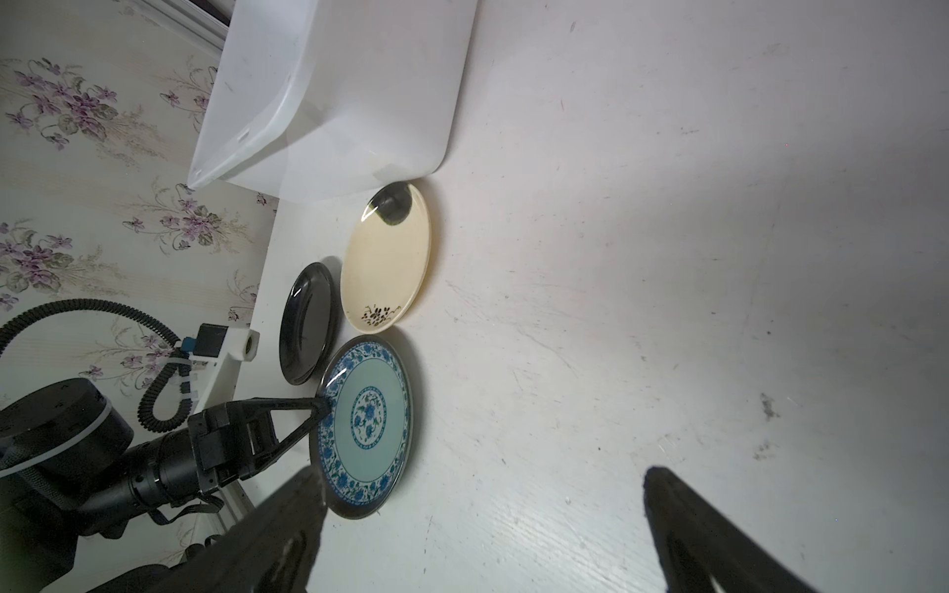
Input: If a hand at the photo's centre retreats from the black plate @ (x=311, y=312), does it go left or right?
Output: Right
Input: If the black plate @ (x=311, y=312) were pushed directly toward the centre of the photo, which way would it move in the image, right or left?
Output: Right
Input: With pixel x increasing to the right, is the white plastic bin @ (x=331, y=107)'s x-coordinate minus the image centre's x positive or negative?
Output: Negative
